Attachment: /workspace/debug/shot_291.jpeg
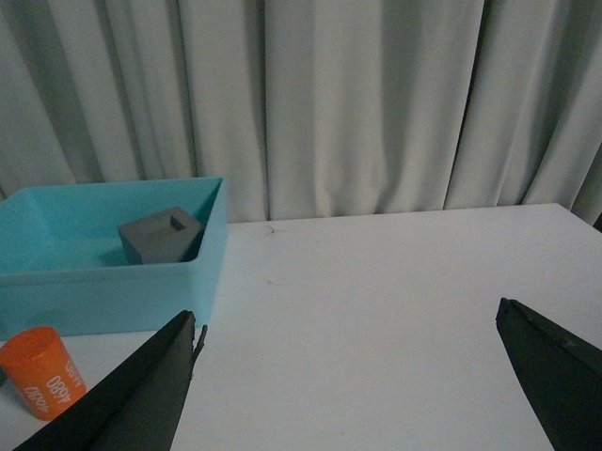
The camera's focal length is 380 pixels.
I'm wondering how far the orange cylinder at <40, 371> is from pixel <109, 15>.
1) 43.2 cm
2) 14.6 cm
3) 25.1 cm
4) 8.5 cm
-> 1)
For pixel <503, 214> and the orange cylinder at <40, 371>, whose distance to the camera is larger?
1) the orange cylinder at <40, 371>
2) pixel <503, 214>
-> 2)
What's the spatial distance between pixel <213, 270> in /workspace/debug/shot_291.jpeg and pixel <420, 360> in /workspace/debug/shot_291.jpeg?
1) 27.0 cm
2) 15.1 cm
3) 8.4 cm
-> 1)
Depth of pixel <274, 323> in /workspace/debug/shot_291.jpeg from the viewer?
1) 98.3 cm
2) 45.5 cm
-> 2)
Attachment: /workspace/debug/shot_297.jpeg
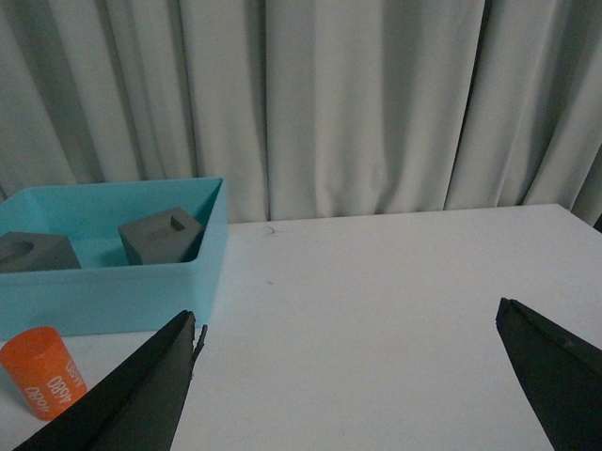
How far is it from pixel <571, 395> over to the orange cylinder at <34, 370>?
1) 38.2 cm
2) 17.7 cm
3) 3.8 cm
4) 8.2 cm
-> 1)
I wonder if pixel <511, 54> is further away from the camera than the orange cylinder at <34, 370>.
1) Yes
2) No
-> 1)
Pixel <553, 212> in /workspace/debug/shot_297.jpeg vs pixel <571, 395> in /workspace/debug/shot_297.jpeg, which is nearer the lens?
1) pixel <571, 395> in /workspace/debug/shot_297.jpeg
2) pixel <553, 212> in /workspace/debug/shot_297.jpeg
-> 1)
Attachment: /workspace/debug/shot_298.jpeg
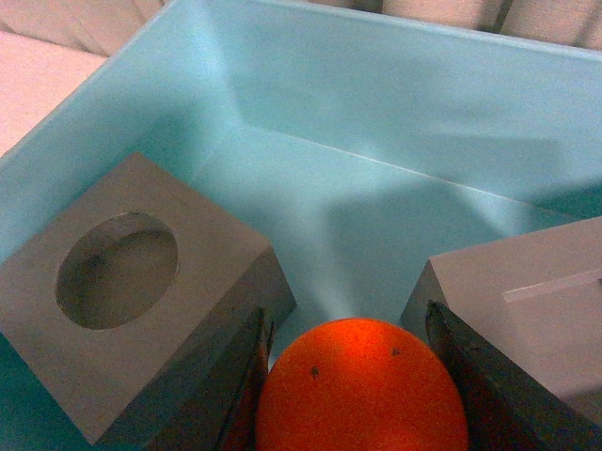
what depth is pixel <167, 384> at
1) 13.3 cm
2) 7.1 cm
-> 1)
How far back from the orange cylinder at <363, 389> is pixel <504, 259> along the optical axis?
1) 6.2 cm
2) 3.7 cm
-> 1)
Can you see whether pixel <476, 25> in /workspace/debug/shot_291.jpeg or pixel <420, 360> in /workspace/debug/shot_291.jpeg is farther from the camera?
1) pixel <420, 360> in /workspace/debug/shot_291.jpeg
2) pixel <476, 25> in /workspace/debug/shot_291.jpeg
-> 2)
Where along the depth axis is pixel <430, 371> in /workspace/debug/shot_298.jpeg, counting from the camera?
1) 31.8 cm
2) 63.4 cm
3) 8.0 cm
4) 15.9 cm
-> 3)
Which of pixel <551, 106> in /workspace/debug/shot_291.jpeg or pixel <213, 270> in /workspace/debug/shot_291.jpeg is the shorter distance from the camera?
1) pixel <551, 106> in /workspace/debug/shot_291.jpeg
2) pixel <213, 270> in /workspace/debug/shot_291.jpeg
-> 2)
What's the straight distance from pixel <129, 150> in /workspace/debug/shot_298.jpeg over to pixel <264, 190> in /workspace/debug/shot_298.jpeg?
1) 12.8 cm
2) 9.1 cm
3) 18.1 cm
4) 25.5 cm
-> 2)
